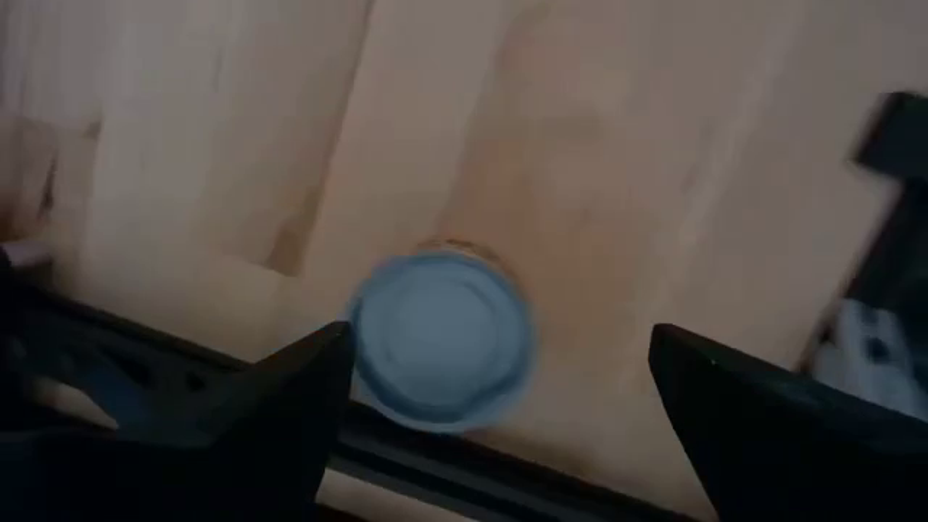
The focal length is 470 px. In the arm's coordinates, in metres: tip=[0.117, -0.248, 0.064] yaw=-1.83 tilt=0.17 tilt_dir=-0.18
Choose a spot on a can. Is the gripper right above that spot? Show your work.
Can: at (438, 341)
Where the gripper would land: (500, 299)
Offset right in the picture: about -0.021 m
Offset up in the picture: about -0.016 m
Picture right, in the arm's axes = (cos(yaw), sin(yaw)) = (cos(-1.83), sin(-1.83)) = (-0.256, -0.967)
Picture up, in the arm's axes = (-sin(yaw), cos(yaw)) = (0.967, -0.256)
Move = offset right * picture right + offset up * picture up = -0.021 * (-0.256, -0.967) + (-0.016) * (0.967, -0.256) = (-0.010, 0.024) m
Target = tip + move = (0.117, -0.248) + (-0.010, 0.024) = (0.107, -0.224) m
Length of the move = sqrt((-0.010)^2 + 0.024^2) = 0.026 m
Lined up (within 0.02 m)? 0.026 >= 0.02, so no
